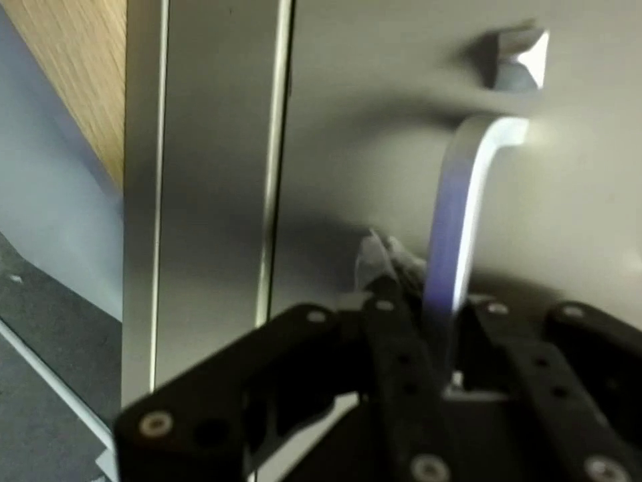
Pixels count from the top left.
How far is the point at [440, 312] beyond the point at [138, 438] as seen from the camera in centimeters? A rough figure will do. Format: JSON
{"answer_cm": 5}

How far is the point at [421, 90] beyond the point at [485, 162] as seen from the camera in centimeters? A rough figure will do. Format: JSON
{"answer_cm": 4}

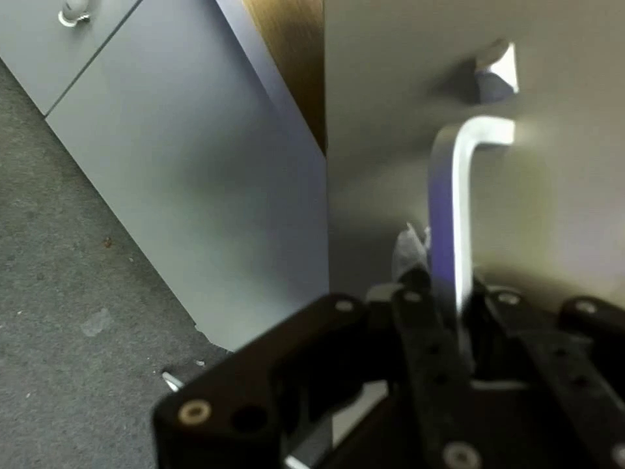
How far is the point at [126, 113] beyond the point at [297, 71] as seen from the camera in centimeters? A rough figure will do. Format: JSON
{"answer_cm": 27}

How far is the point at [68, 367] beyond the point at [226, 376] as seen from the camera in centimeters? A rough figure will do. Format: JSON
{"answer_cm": 93}

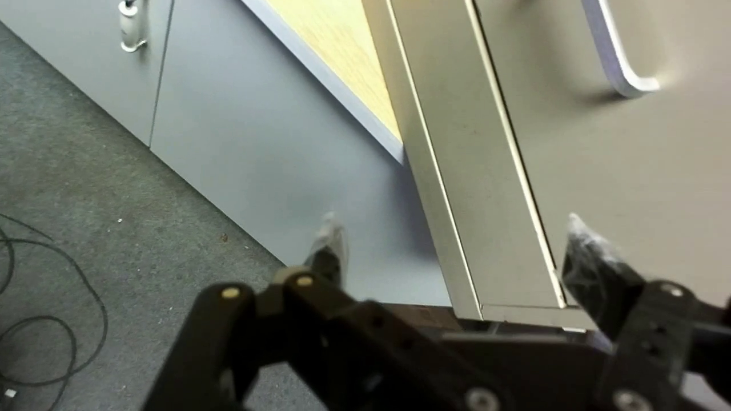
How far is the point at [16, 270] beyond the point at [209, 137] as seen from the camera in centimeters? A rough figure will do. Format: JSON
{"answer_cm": 19}

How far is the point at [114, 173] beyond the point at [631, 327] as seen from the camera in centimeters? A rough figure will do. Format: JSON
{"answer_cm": 92}

